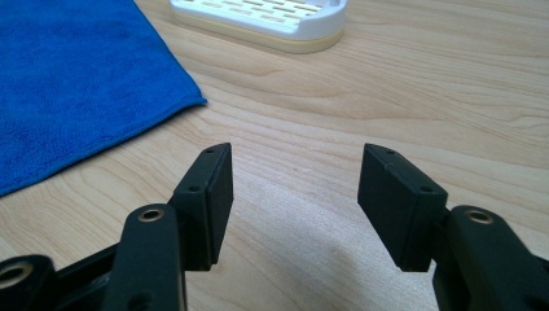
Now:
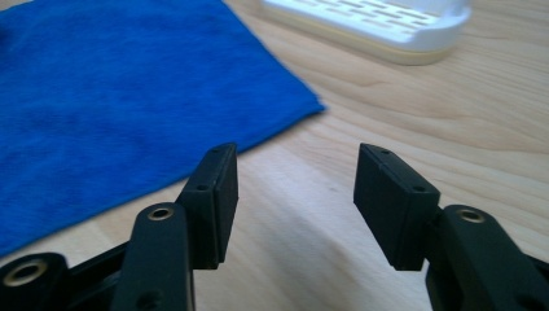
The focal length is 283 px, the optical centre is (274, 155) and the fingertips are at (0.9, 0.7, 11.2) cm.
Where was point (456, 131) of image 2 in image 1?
[336, 106]
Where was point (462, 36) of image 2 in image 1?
[353, 24]
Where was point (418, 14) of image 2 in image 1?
[311, 7]
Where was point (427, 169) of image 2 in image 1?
[306, 141]
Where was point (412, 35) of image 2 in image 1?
[297, 25]
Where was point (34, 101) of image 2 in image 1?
out of view
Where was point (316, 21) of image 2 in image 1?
[220, 21]
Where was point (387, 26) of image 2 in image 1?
[283, 20]
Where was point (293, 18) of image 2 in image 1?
[200, 20]
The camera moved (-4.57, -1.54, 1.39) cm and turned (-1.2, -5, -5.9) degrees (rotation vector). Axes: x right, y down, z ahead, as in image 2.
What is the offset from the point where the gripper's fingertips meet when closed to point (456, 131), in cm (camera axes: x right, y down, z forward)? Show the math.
Same point in image 1: (336, 106)
Lens distortion: small
Without the rotation = (336, 106) rotated by (1.2, 5, 5.9) degrees = (368, 107)
Disparity in x = 368 - 456 = -88 px
Pixels from centre = 368 - 274 = 94 px
Depth = (focal length * move right - pixels from centre * move ahead) / disparity = (283 * (-4.57) - 94 * 1.39) / (-88) = (-1293.31 - 130.66) / (-88) = -1423.97 / (-88) = 16.2 cm
Right of the camera ~ 10.6 cm
Down from the camera ~ -1.4 cm
From the fingertips = (right, down, depth) - fingertips = (10.6, -1.4, 16.2) - (0.9, 0.7, 11.2) = (9.7, -2.1, 5.0) cm
Between the fingers? no
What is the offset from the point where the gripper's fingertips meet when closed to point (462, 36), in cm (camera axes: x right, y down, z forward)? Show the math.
Same point in image 1: (353, 24)
Lens distortion: small
Without the rotation = (353, 24) rotated by (1.2, 5, 5.9) degrees = (395, 23)
Disparity in x = 395 - 462 = -67 px
Pixels from centre = 395 - 274 = 121 px
Depth = (focal length * move right - pixels from centre * move ahead) / disparity = (283 * (-4.57) - 121 * 1.39) / (-67) = (-1293.31 - 168.19) / (-67) = -1461.5 / (-67) = 21.8 cm
Right of the camera ~ 14.8 cm
Down from the camera ~ -9.2 cm
From the fingertips = (right, down, depth) - fingertips = (14.8, -9.2, 21.8) - (0.9, 0.7, 11.2) = (13.9, -9.9, 10.6) cm
Between the fingers? no
